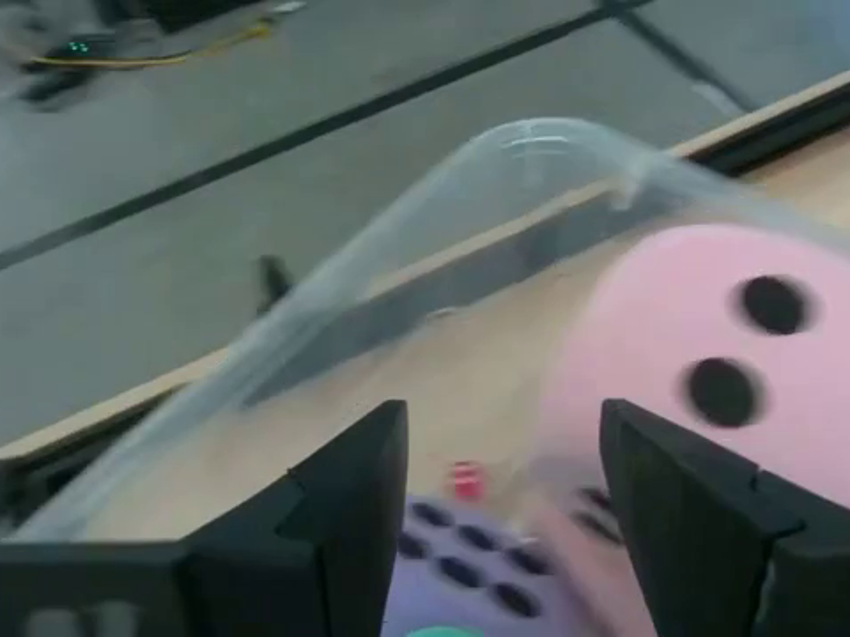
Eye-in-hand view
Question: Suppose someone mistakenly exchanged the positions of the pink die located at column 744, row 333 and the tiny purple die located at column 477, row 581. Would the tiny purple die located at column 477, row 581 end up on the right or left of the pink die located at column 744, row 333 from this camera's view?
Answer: right

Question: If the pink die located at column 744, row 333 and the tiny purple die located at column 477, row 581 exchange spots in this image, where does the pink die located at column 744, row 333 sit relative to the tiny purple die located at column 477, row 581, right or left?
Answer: left

